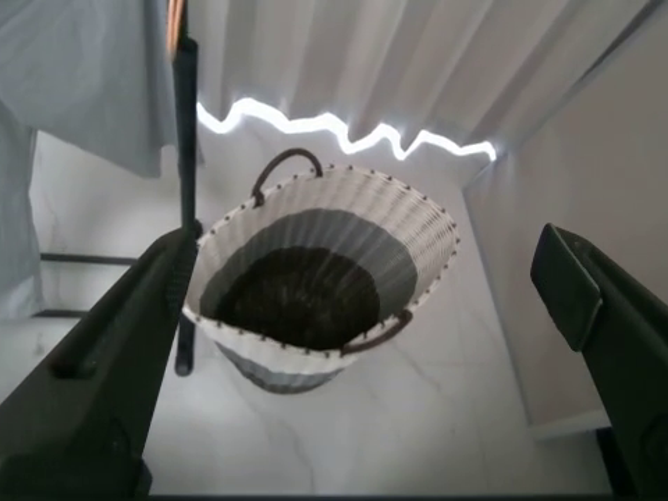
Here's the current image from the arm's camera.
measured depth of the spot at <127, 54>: 64.5 cm.
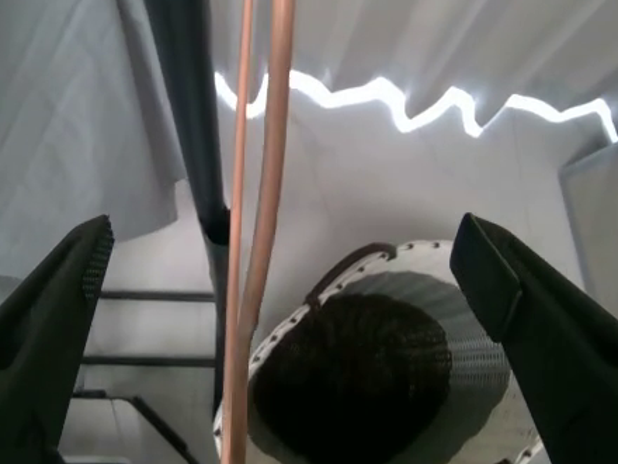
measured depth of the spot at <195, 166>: 25.8 cm.
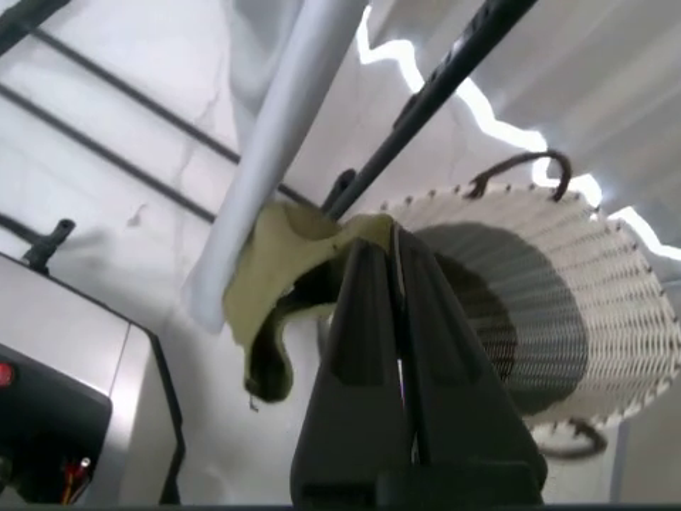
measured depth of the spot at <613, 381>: 66.8 cm.
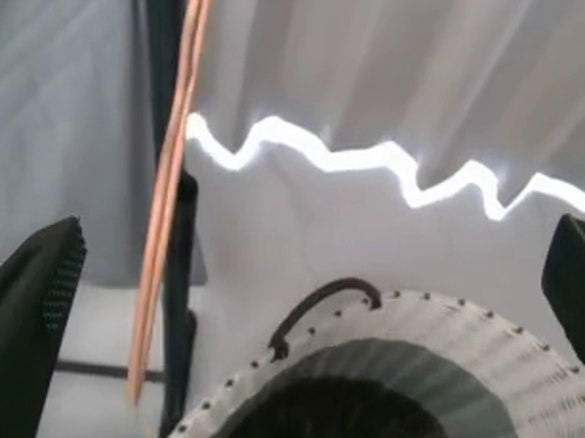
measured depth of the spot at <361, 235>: 129.1 cm.
